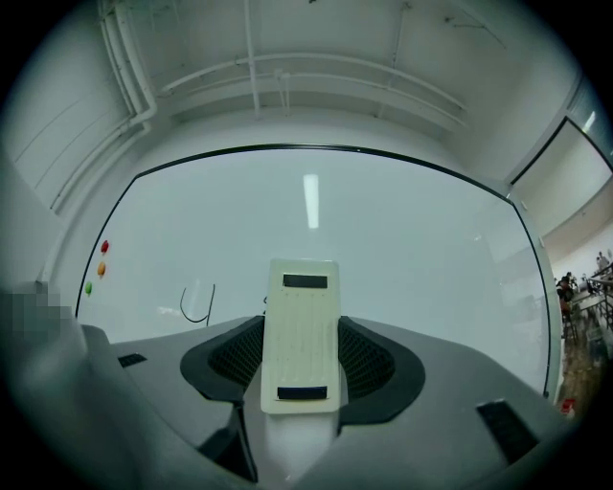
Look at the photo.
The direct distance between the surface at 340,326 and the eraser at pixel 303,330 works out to 25 millimetres.
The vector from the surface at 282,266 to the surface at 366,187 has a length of 161 millimetres.
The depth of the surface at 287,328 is 88 millimetres.
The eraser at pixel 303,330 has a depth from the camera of 88 millimetres.
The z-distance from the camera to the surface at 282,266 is 100 millimetres.
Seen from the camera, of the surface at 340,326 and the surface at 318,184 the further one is the surface at 318,184.
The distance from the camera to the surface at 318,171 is 198 millimetres.
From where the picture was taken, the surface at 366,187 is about 182 millimetres away.
